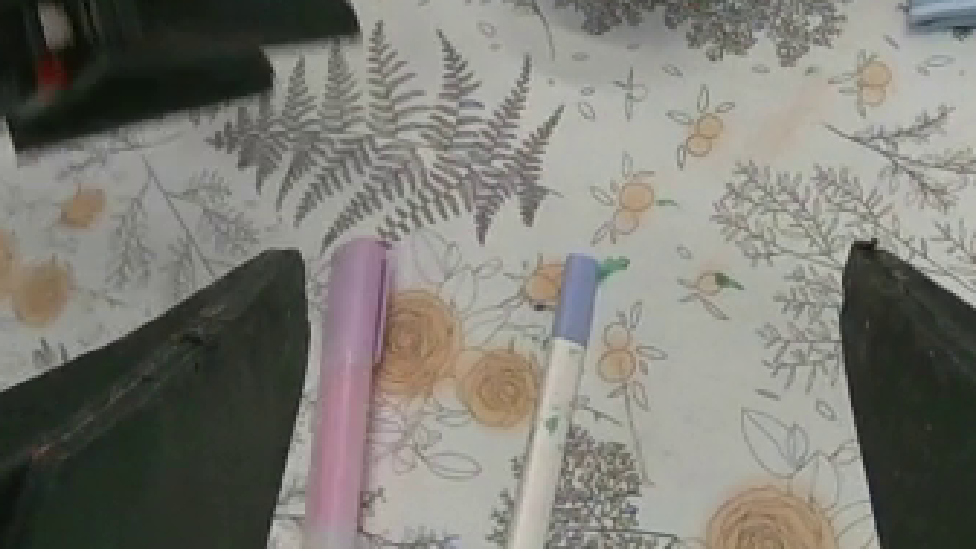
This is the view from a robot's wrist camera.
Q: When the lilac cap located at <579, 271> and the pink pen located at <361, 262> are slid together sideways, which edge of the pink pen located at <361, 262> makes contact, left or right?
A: Right.
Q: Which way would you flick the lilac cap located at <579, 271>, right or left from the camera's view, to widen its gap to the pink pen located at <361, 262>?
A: Right.
